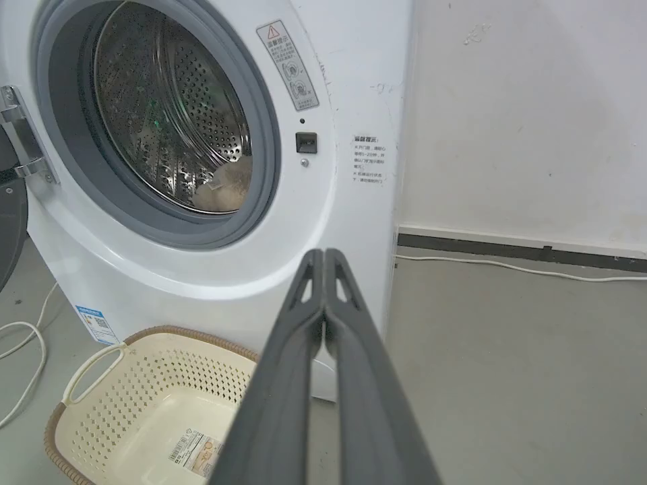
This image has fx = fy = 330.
front-most of the spot at (x=144, y=458), the spot at (x=511, y=279): spot at (x=144, y=458)
